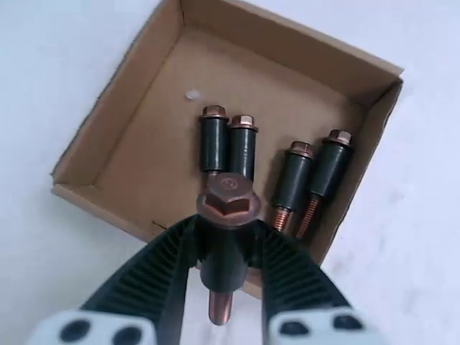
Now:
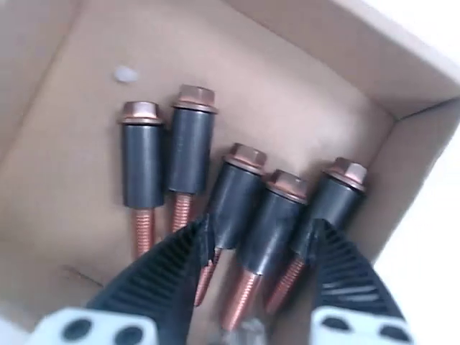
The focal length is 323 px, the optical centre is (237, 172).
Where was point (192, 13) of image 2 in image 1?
[229, 55]
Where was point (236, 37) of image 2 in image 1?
[258, 67]
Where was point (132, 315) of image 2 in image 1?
on the gripper
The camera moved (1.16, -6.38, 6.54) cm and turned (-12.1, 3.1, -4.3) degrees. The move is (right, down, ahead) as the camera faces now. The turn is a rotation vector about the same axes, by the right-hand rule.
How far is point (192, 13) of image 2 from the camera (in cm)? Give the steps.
In image 1: (229, 55)
Lens distortion: small
Corrected for the turn = (229, 55) rotated by (12.1, -3.1, 4.3) degrees = (222, -31)
Parallax in y = -31 - 13 = -44 px
Pixels from centre = -31 - 172 = -203 px
Depth = (focal length * move down - pixels from centre * move ahead) / parallax = (323 * (-6.38) - (-203) * 6.54) / (-44) = (-2060.74 - (-1327.62)) / (-44) = -733.12 / (-44) = 16.7 cm
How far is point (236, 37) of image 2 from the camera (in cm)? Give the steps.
In image 1: (258, 67)
Lens distortion: small
Corrected for the turn = (258, 67) rotated by (12.1, -3.1, 4.3) degrees = (253, -13)
Parallax in y = -13 - 37 = -50 px
Pixels from centre = -13 - 172 = -185 px
Depth = (focal length * move down - pixels from centre * move ahead) / parallax = (323 * (-6.38) - (-185) * 6.54) / (-50) = (-2060.74 - (-1209.9)) / (-50) = -850.84 / (-50) = 17.0 cm
